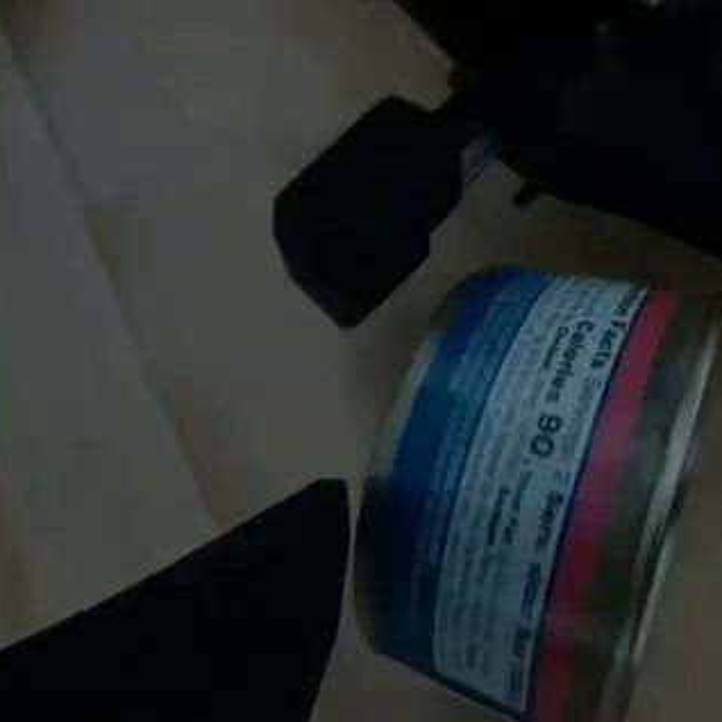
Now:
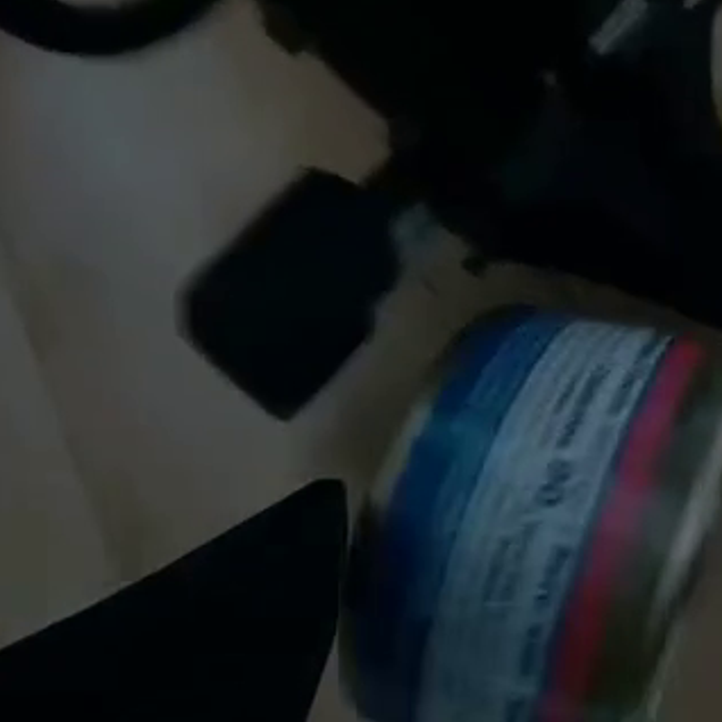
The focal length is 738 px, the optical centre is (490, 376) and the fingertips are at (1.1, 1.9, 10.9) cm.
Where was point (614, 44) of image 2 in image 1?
out of view
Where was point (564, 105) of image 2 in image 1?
[614, 53]
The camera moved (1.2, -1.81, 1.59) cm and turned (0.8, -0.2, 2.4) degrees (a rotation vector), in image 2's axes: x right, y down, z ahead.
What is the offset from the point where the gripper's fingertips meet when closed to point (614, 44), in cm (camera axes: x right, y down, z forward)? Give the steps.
In image 1: out of view, so can't triangulate
Estimated depth ≈ 15.0 cm
Right of the camera = (x - centre x) · depth / focal length = (614 - 490) · 15.0 / 738 = 2.5 cm
Down from the camera = (y - centre y) · depth / focal length = (44 - 376) · 15.0 / 738 = -6.7 cm
Offset = (right, down, depth) - fingertips = (2.5, -6.7, 15.0) - (1.1, 1.9, 10.9) = (1.4, -8.6, 4.1) cm
Between the fingers? no
